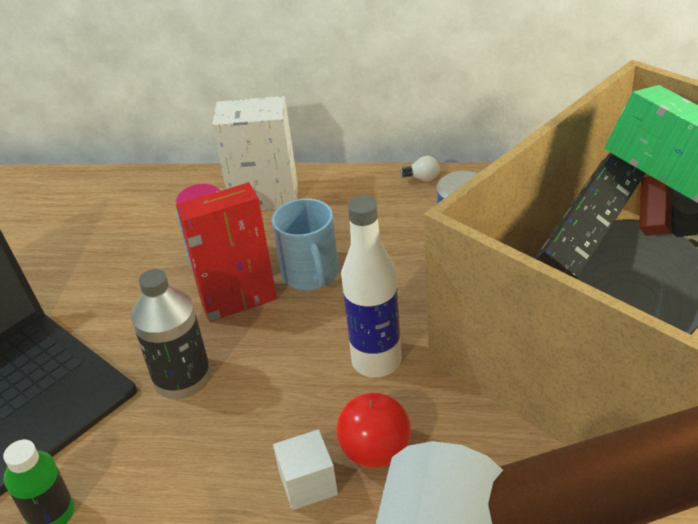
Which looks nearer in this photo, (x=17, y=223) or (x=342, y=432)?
(x=342, y=432)

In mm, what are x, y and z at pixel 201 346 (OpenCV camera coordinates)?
(-170, 97, 1036)

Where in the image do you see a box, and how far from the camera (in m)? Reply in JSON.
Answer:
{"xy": [228, 251], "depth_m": 1.086}

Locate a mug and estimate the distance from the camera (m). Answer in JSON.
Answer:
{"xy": [308, 251], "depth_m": 1.130}

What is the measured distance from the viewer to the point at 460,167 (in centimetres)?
135.5

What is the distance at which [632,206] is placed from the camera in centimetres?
122.7

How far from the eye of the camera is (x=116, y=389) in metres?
1.051

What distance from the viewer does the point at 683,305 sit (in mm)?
1025

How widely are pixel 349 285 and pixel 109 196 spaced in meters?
0.564

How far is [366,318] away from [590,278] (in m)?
0.287

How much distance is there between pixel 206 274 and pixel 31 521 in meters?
0.343

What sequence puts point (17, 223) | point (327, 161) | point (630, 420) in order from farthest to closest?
point (327, 161) > point (17, 223) > point (630, 420)

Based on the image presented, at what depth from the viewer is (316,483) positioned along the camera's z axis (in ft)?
2.968

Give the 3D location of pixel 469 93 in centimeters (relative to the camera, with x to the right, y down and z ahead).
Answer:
(18.1, -25.1, 133.9)

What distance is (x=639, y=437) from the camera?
1.943ft

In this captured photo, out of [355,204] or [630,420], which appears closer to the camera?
[630,420]

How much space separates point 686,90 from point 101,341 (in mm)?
783

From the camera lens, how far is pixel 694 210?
100.8 cm

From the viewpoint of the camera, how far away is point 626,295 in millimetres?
1061
